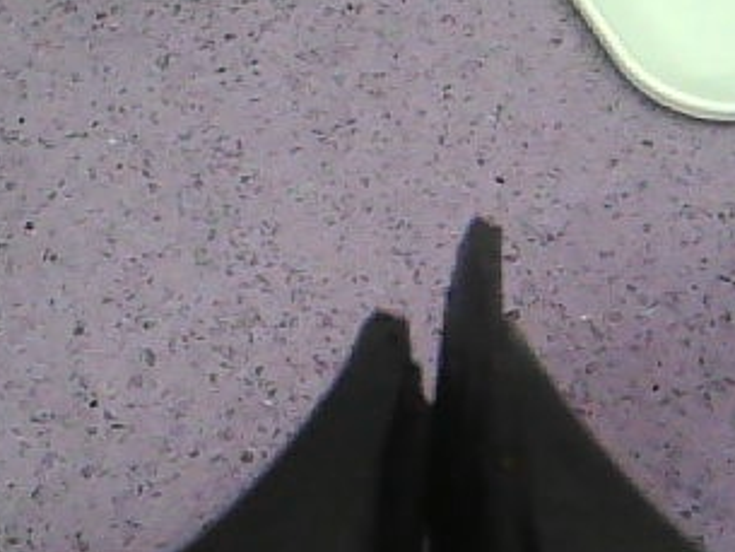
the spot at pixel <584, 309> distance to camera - 29.9 centimetres.
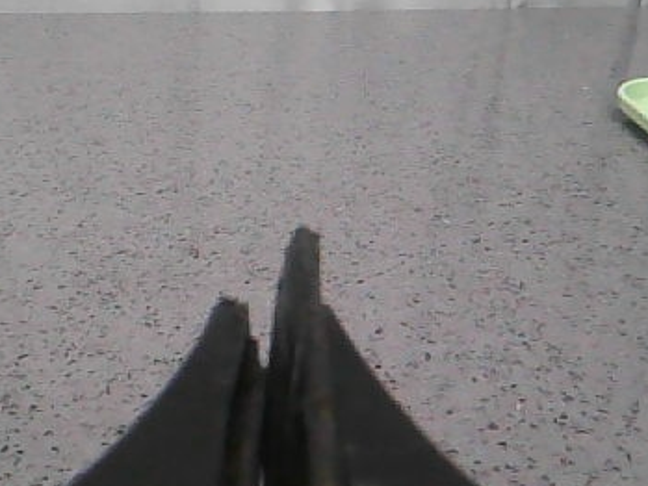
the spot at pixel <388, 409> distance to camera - 8.9 centimetres.
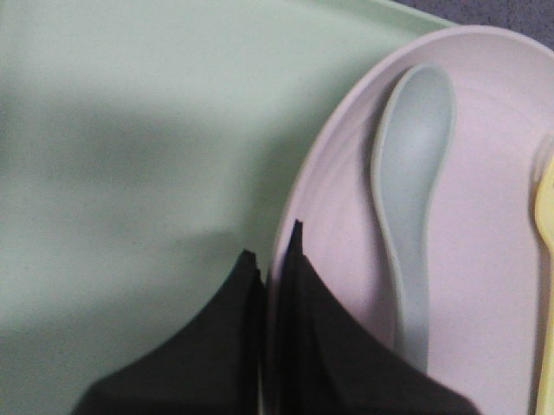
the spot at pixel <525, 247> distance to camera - 19.7 centimetres.
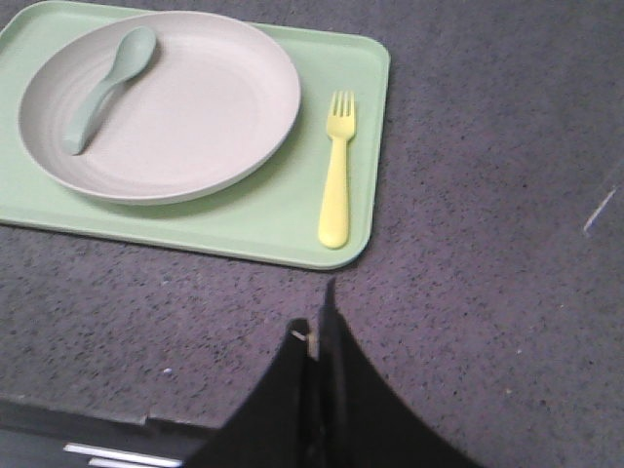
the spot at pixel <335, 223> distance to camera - 35.0 centimetres.
